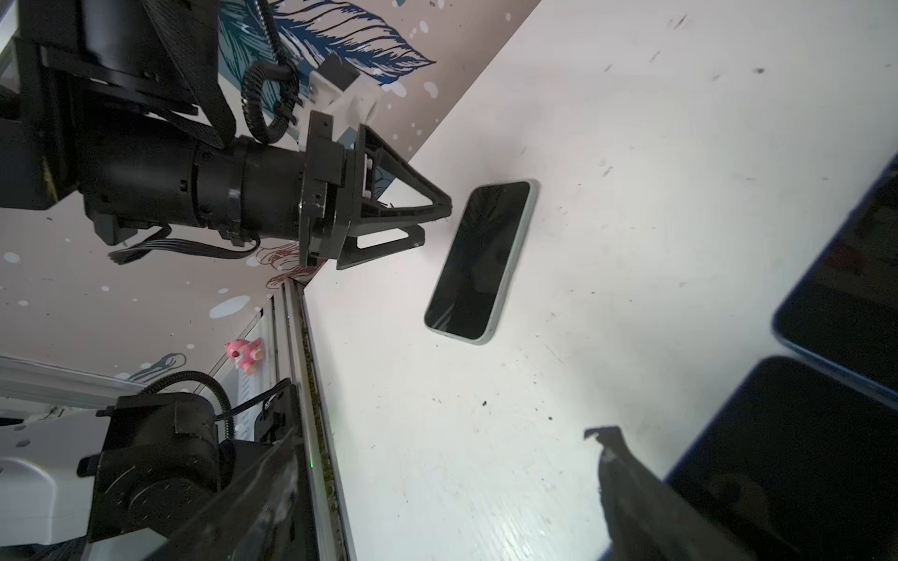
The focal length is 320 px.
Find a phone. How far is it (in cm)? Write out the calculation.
Pixel: (472, 285)
Edges: (454, 337), (508, 183)
Size in pixels = sqrt((508 - 454)^2 + (337 - 183)^2) = 163 px
Actual size: about 15.1 cm
Distance from the camera = focal length * actual size / size in pixels = 320 * 15.1 / 163 = 29.6 cm
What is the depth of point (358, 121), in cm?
25.9
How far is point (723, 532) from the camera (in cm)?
13.6
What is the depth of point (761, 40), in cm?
22.8
